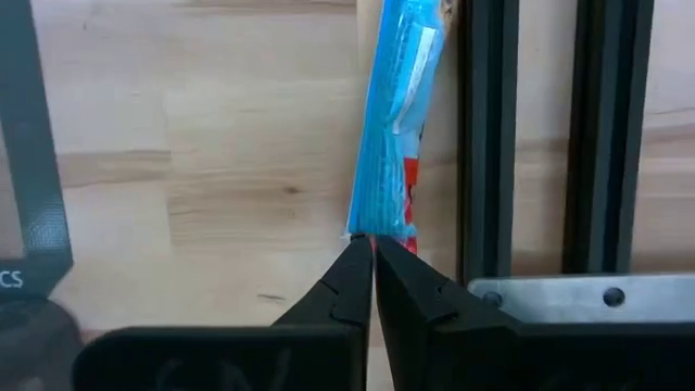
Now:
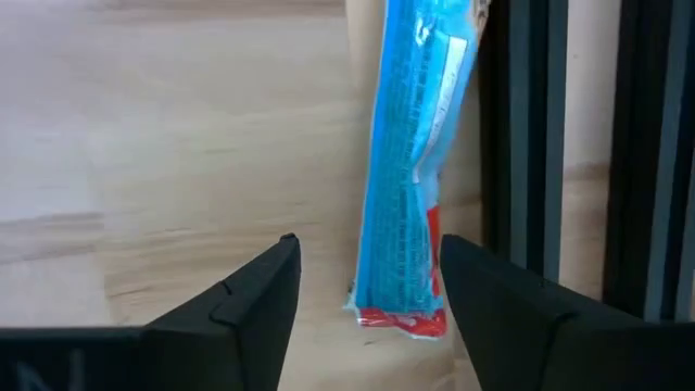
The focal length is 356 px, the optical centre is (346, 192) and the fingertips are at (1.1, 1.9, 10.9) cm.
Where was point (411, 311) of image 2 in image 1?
[388, 233]
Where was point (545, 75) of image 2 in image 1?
[501, 58]
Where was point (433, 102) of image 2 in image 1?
[409, 72]
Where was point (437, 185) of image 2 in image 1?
[418, 143]
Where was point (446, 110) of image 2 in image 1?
[419, 79]
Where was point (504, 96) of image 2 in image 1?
[469, 73]
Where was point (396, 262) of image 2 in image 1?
[378, 192]
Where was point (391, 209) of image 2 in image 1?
[375, 152]
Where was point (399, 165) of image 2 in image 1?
[383, 120]
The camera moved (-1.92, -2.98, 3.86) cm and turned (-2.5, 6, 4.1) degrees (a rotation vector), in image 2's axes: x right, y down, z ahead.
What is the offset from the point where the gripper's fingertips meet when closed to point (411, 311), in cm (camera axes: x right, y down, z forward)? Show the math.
Match in image 1: (388, 233)
Lens distortion: small
With the camera's turn undone = (388, 233) rotated by (2.5, -6, -4.1) degrees = (353, 215)
Disparity in y = 215 - 311 = -96 px
Pixels from centre = 215 - 192 = 23 px
Depth = (focal length · move down - pixels from centre · move ahead) / disparity = (356 · (-2.98) - 23 · 3.86) / (-96) = (-1060.88 - 88.78) / (-96) = -1149.66 / (-96) = 12.0 cm
Right of the camera = (x - centre x) · depth / focal length = (411 - 346) · 12.0 / 356 = 2.2 cm
Down from the camera = (y - centre y) · depth / focal length = (311 - 192) · 12.0 / 356 = 4.0 cm
Offset = (right, down, depth) - fingertips = (2.2, 4.0, 12.0) - (1.1, 1.9, 10.9) = (1.1, 2.1, 1.1) cm
Between the fingers? no
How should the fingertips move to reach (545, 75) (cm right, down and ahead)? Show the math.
Match in image 1: (501, 58)
Lens distortion: small
With the camera's turn undone = (501, 58) rotated by (2.5, -6, -4.1) degrees = (451, 36)
Disparity in x = 451 - 545 = -94 px
Pixels from centre = 451 - 346 = 105 px
Depth = (focal length · move right - pixels from centre · move ahead) / disparity = (356 · (-1.92) - 105 · 3.86) / (-94) = (-683.52 - 405.3) / (-94) = -1088.82 / (-94) = 11.6 cm
Right of the camera = (x - centre x) · depth / focal length = (545 - 346) · 11.6 / 356 = 6.5 cm
Down from the camera = (y - centre y) · depth / focal length = (75 - 192) · 11.6 / 356 = -3.8 cm
Offset = (right, down, depth) - fingertips = (6.5, -3.8, 11.6) - (1.1, 1.9, 10.9) = (5.4, -5.7, 0.7) cm
Between the fingers? no
